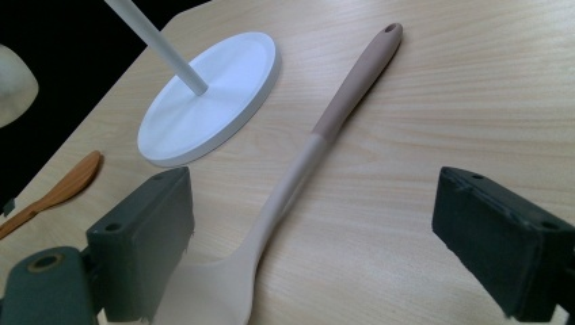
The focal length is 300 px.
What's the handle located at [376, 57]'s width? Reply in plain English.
From the image, the width of the handle located at [376, 57] is estimated at 1.9 centimeters.
